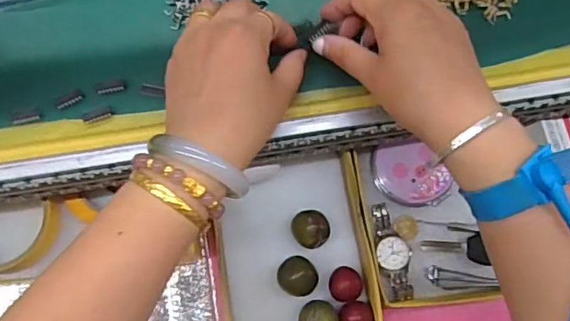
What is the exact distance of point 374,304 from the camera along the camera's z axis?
0.40 metres

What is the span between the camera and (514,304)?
0.998ft

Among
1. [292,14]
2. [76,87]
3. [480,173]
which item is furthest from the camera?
[292,14]

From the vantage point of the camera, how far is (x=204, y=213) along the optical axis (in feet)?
0.93

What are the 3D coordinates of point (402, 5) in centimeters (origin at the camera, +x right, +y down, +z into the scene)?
(6.8, -8.9, 29.9)

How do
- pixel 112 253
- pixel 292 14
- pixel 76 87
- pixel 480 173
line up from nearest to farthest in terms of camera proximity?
1. pixel 112 253
2. pixel 480 173
3. pixel 76 87
4. pixel 292 14

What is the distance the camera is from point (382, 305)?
1.293 ft

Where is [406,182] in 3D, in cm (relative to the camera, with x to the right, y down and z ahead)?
(10.1, 1.8, 42.9)

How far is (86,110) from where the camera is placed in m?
0.35

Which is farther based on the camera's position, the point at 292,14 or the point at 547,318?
the point at 292,14

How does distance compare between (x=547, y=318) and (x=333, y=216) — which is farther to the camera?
(x=333, y=216)

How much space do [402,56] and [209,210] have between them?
138 mm

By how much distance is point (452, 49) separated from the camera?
300 mm

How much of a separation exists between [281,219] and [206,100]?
0.17 m

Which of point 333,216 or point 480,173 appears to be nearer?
point 480,173

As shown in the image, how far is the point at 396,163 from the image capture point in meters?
0.43

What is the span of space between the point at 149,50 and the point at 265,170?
133 mm

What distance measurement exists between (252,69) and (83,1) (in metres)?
0.17

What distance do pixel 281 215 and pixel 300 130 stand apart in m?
0.10

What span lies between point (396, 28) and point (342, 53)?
48 mm

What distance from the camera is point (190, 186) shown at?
0.27 m

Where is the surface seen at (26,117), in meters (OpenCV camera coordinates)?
(-0.173, -0.029, 0.345)

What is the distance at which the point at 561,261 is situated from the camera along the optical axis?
0.28m
